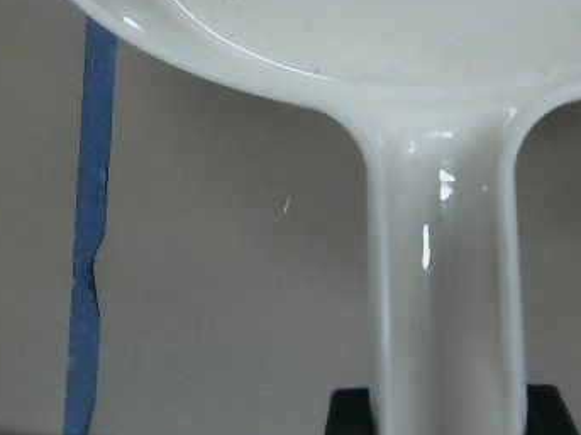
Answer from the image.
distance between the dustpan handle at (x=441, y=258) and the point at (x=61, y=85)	15cm
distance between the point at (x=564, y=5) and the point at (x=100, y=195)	16cm
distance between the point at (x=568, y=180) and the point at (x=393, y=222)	10cm
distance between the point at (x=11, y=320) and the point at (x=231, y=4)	13cm
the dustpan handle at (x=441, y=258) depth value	16cm
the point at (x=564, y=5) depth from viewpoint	21cm
